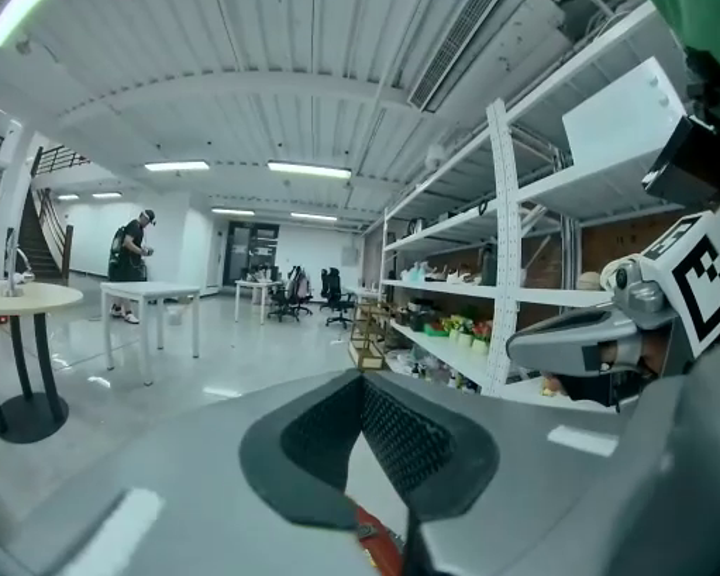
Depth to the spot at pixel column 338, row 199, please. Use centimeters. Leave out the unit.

483.3

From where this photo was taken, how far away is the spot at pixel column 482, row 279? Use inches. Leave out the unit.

38.9

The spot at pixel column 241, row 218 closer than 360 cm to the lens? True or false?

false

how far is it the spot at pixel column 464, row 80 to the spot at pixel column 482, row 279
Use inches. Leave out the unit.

59.2

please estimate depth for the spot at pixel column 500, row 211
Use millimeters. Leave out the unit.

824

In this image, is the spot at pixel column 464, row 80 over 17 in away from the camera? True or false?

true

